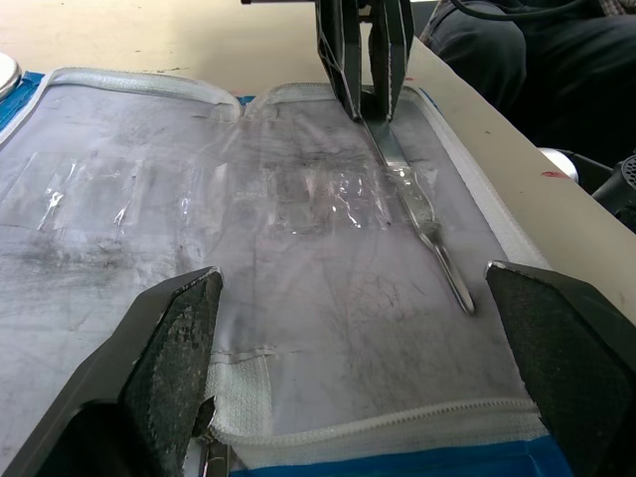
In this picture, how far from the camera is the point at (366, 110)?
~0.162 meters.
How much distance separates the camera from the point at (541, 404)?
~0.076 meters.
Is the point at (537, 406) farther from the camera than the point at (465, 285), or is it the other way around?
The point at (465, 285).
